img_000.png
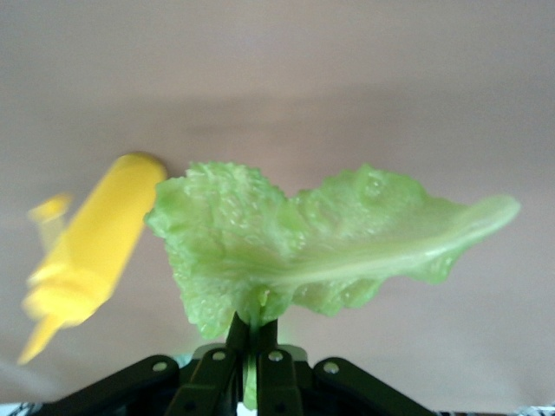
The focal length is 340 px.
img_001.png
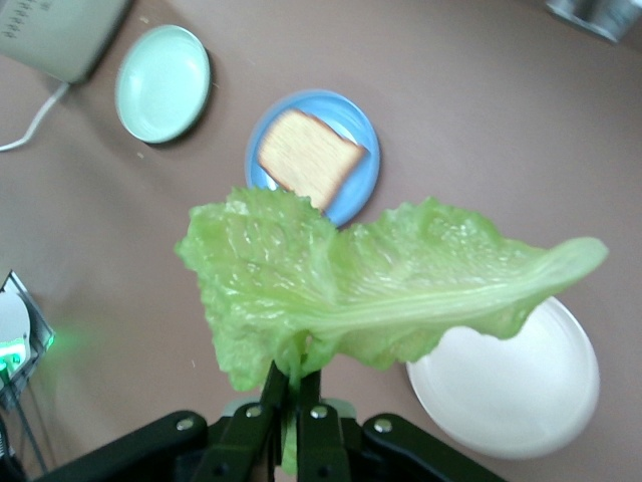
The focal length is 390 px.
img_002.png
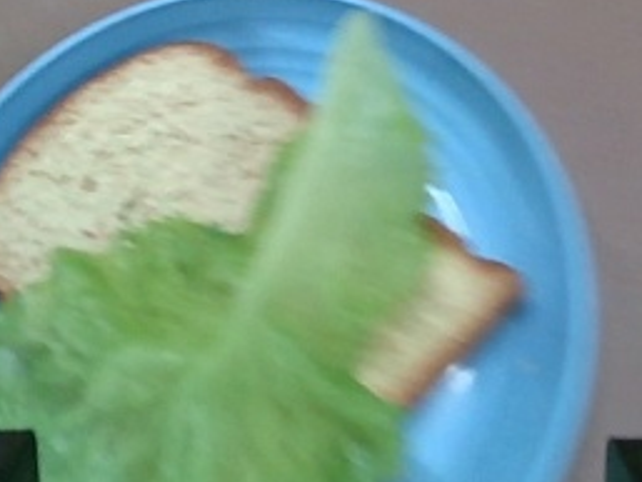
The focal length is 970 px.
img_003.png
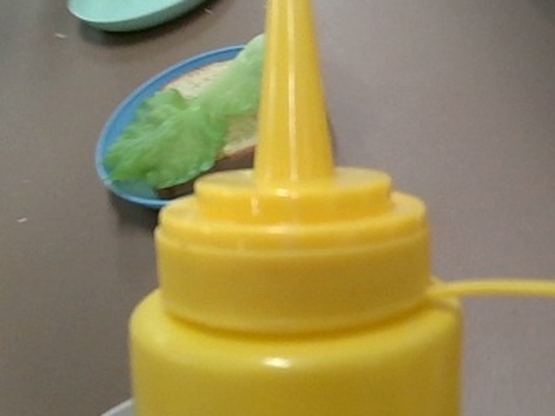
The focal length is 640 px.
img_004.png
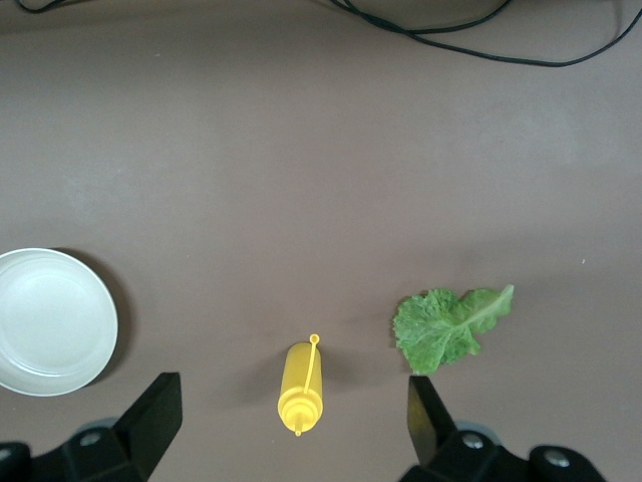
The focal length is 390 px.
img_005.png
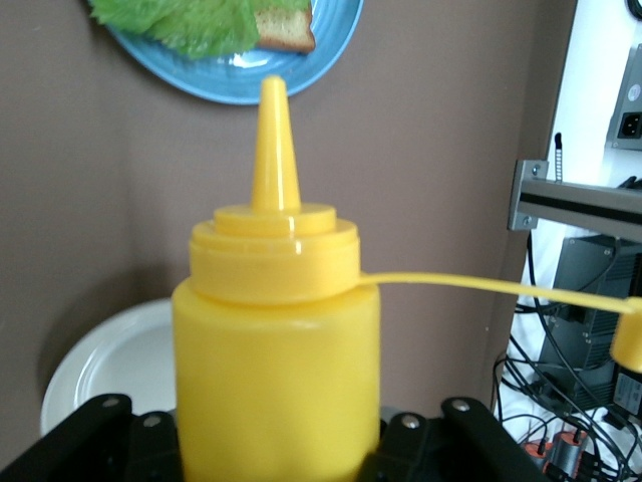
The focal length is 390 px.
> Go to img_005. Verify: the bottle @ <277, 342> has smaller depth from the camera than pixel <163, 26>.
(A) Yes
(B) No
(A) Yes
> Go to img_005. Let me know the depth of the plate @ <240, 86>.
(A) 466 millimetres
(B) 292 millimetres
(B) 292 millimetres
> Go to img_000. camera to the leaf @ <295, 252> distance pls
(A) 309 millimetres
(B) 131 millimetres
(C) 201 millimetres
(B) 131 millimetres
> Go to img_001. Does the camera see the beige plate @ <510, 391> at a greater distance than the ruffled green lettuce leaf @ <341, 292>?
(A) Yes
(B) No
(A) Yes
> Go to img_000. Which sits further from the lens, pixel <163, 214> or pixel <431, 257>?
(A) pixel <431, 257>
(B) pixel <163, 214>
(B) pixel <163, 214>
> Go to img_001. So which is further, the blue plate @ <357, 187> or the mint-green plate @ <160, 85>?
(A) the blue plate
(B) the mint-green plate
(B) the mint-green plate
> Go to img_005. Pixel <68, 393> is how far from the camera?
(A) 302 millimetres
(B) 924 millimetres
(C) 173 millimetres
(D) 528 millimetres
(A) 302 millimetres
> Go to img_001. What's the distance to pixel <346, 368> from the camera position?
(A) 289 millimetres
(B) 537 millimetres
(B) 537 millimetres
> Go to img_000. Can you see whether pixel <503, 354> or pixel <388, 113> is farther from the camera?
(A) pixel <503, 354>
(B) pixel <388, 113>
(A) pixel <503, 354>
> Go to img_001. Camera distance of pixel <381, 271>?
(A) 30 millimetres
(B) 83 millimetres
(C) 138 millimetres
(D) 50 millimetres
(C) 138 millimetres
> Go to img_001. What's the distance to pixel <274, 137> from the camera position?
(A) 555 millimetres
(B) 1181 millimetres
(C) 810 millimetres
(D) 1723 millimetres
(A) 555 millimetres
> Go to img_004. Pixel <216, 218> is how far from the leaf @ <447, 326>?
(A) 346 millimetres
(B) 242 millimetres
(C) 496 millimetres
(A) 346 millimetres
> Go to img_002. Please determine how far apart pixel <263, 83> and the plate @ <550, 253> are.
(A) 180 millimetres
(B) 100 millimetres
(B) 100 millimetres
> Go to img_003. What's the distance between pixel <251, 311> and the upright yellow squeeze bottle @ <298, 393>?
12 millimetres
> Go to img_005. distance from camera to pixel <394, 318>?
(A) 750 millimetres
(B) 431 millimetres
(B) 431 millimetres
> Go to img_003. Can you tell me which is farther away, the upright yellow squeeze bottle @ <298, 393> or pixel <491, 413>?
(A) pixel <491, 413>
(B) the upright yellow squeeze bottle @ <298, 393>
(A) pixel <491, 413>
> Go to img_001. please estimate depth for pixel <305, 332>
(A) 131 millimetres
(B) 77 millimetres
(A) 131 millimetres
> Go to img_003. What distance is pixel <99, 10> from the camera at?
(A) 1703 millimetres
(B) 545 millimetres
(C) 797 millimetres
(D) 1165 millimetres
(C) 797 millimetres
